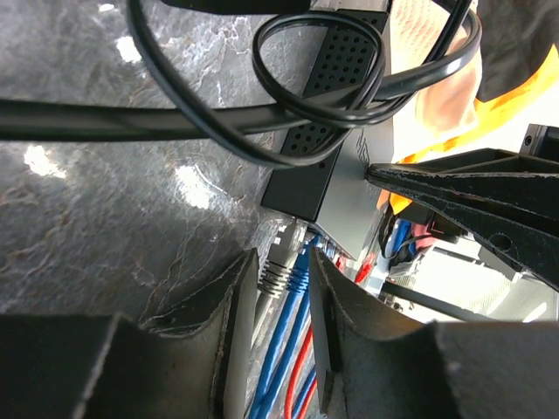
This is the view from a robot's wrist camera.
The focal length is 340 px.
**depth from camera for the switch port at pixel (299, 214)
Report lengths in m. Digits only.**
0.141

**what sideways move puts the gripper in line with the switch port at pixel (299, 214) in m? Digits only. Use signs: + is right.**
0.008

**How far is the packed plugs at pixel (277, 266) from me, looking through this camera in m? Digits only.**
0.144

